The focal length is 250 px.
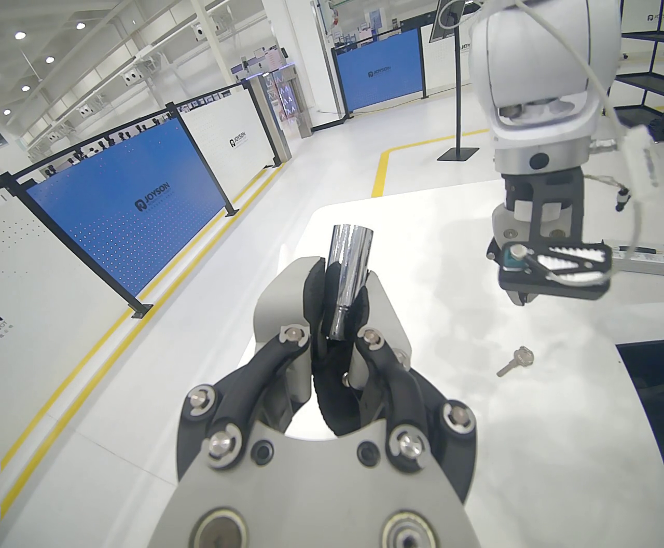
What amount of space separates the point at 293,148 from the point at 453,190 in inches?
174.15

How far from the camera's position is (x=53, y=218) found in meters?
1.478

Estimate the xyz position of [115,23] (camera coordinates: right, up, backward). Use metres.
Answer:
(-3.466, 4.367, -3.696)

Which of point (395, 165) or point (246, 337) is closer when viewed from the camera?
point (246, 337)

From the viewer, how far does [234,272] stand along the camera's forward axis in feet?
6.430

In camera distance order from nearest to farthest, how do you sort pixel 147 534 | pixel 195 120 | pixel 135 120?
1. pixel 147 534
2. pixel 135 120
3. pixel 195 120

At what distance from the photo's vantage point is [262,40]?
14.047 feet

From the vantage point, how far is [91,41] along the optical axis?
369.6cm

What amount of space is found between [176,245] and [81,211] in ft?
2.484

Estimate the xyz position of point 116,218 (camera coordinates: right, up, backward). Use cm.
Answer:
(-152.6, 45.5, -182.0)

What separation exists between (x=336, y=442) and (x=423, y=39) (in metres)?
5.545

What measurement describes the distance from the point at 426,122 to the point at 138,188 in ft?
11.286

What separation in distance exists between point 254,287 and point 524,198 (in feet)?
5.354

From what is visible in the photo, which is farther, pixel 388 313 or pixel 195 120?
pixel 195 120

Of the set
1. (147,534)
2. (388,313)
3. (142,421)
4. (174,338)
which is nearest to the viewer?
(388,313)

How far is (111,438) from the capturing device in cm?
117.1

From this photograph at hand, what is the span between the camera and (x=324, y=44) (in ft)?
12.930

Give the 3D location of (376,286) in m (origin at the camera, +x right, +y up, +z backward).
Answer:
(0.027, -0.004, -0.116)

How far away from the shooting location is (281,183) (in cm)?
320.3

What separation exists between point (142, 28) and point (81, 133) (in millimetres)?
2236

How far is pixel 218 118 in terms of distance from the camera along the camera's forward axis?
108.98 inches

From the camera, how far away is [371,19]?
12.770 feet

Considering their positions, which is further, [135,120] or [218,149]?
[218,149]
